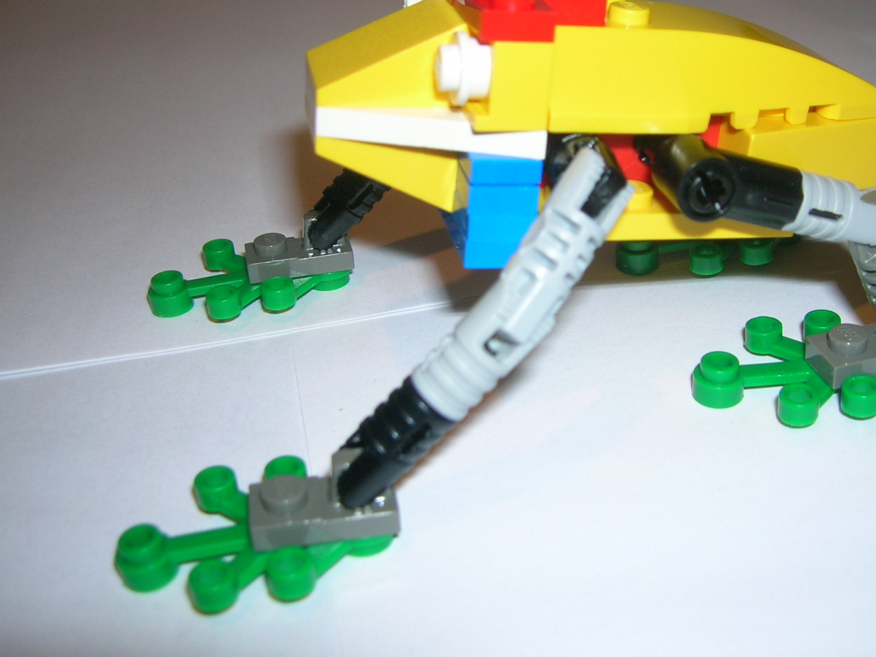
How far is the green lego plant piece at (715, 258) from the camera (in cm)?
17.8
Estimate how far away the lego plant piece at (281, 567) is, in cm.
12.3
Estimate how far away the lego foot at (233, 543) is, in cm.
12.3
